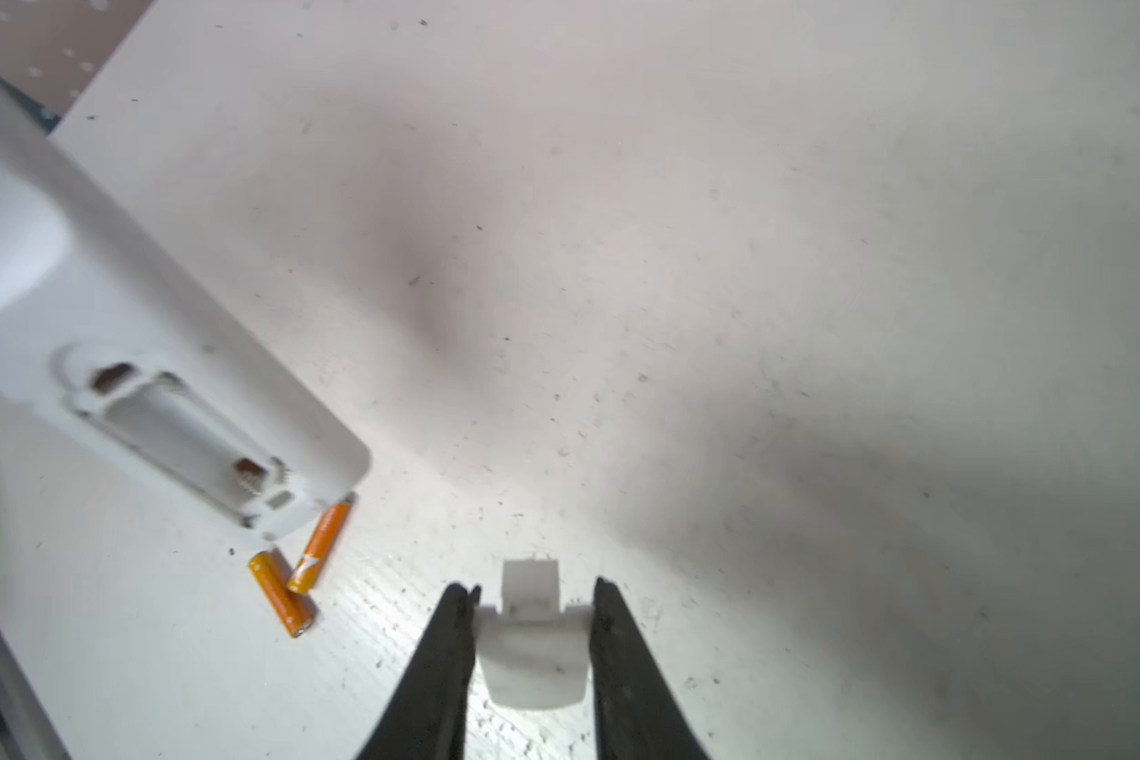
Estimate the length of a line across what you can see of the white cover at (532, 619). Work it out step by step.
Physical span ≈ 3.3 cm
Opposite edges: (527, 710), (537, 558)
Apparent span = √((537 - 527)² + (710 - 558)²) = 152 px
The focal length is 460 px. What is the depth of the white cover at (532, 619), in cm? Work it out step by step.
Depth = focal length × physical span / apparent span = 460 × 3.3 / 152 = 10.0 cm
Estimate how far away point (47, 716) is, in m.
0.244
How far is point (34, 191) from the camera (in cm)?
9.2
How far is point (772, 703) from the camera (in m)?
0.167
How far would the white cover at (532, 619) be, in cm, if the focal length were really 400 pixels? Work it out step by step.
Depth = focal length × physical span / apparent span = 400 × 3.3 / 152 = 8.7 cm
